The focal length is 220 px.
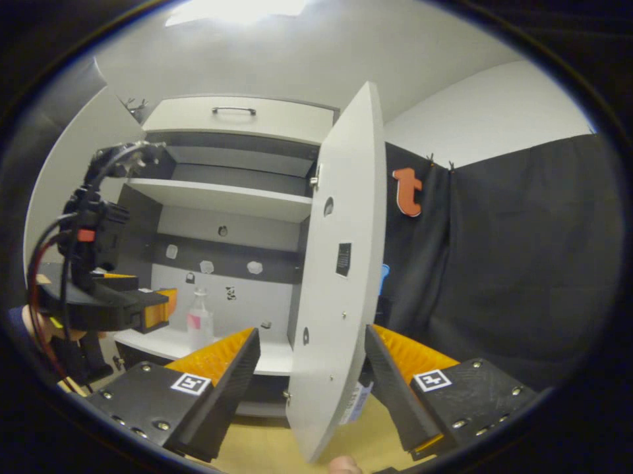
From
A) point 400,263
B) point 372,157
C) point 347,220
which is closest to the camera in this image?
point 372,157

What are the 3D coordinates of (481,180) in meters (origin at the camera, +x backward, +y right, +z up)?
(-0.691, 0.718, 0.285)

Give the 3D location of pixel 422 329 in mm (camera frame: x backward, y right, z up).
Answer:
(-773, 471, -458)

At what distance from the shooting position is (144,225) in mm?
483

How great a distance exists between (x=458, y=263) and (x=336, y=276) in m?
0.78

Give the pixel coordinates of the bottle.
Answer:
(199, 322)

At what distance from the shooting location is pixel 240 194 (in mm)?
418

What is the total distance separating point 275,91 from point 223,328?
7.378 feet

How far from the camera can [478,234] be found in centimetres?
67.5

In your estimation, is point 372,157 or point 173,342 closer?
point 372,157

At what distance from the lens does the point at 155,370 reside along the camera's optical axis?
0.06m

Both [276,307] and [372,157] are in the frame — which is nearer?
[372,157]

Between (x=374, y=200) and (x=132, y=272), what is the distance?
2.144 feet

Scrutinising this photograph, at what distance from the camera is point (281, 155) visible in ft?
1.62

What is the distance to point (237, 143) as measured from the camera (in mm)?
433

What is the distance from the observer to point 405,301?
758 mm

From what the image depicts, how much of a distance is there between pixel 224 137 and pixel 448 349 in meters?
1.10

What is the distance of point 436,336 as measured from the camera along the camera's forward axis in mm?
710
